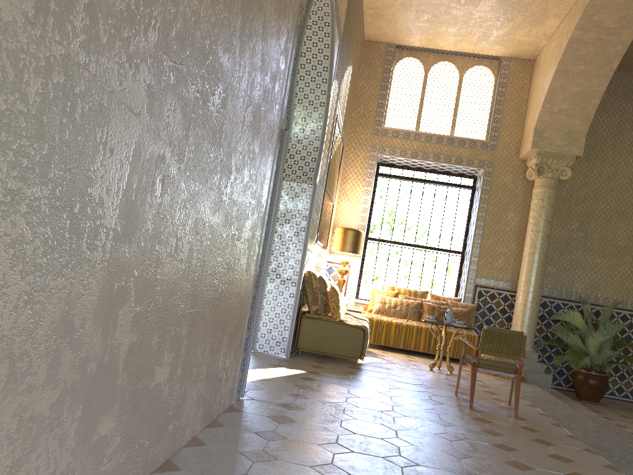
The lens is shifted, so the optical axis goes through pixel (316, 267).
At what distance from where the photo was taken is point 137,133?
277cm

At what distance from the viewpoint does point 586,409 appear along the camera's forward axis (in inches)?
417

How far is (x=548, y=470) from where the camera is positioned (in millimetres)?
5416

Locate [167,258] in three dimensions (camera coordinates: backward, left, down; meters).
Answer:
(-3.43, 0.93, -0.06)

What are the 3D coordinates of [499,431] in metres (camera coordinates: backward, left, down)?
(-6.75, -2.26, 2.01)

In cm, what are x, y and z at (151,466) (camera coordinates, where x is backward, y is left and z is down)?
(-375, 113, 136)

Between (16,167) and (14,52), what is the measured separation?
0.38 metres

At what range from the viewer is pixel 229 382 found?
564 centimetres

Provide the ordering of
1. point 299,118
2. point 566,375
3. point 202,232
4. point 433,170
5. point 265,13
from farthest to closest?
point 433,170
point 566,375
point 299,118
point 265,13
point 202,232

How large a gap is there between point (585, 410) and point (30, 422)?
416 inches

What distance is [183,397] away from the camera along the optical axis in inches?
165

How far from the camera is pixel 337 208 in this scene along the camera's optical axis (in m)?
14.7

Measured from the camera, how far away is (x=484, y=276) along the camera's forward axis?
14.3 m

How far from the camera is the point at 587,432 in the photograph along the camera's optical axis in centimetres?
754

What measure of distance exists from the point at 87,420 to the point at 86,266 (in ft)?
2.65

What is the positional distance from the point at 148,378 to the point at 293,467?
1.54 meters

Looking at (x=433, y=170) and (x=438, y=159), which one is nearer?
(x=438, y=159)

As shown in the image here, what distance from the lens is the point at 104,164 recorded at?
98.4 inches

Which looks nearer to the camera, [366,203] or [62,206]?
[62,206]

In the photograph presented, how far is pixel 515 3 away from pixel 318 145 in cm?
587

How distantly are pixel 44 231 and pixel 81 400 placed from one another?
93 centimetres

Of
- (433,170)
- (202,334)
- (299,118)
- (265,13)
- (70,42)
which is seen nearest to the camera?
(70,42)

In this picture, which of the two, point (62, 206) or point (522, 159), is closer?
point (62, 206)
